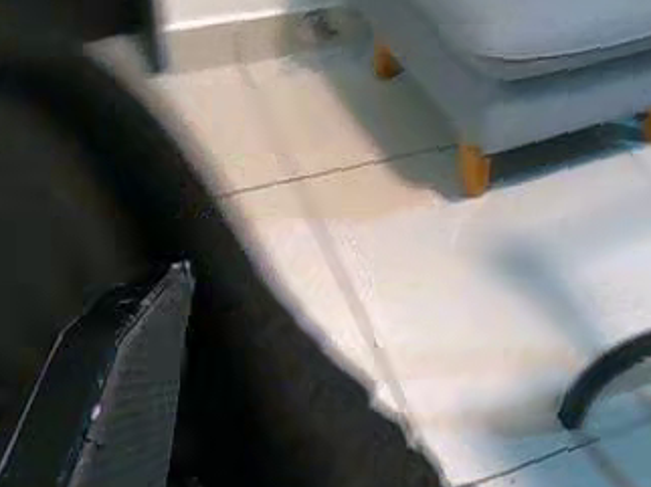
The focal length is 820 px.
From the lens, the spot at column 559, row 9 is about 921 millimetres away.
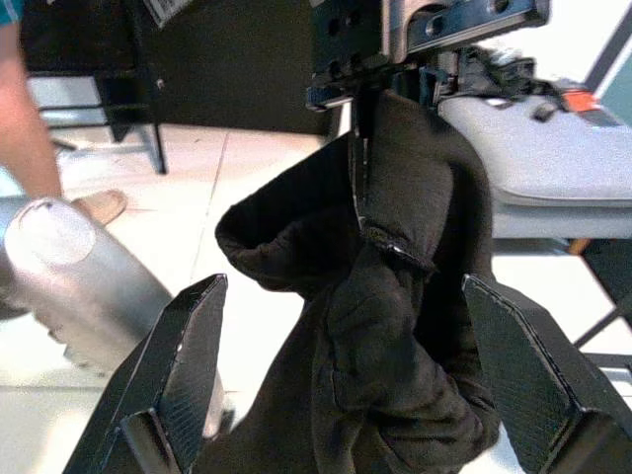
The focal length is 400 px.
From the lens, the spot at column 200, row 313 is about 92 millimetres away.
